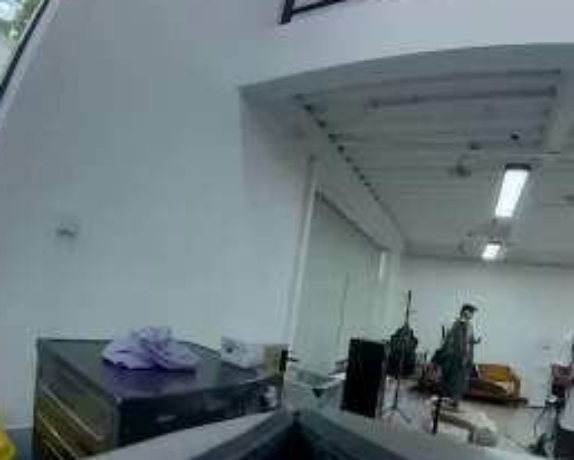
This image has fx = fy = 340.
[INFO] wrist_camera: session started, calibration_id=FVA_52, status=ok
- how far away is the spot at pixel (139, 336) from the camera in this shot
Report lengths in m. Reply in plain English.
- That's 0.82 metres.
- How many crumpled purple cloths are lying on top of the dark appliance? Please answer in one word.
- One
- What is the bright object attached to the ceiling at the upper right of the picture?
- It is a long, rectangular ceiling light that is switched on.
- Is the spot at pixel (30, 251) or the spot at pixel (94, 420) the nearer one? Reply in plain English.
- It's the spot at pixel (94, 420).
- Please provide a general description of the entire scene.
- The photo shows a bright indoor space with white walls and a high ceiling. A dark appliance with a crumpled purple cloth on top stands at the lower left. In the background at the right, there are people, stands and an orange piece of furniture beneath ceiling lights.
- Which is farther away in this picture, the spot at pixel (177, 5) or the spot at pixel (255, 298)? Reply in plain English.
- The spot at pixel (255, 298), I'd say.
- Report the depth value at the point @ (137, 391). Report lengths in m. Reply in plain English.
- Around 0.61 metres.
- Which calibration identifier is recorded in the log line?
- The recorded calibration identifier is FVA_52.
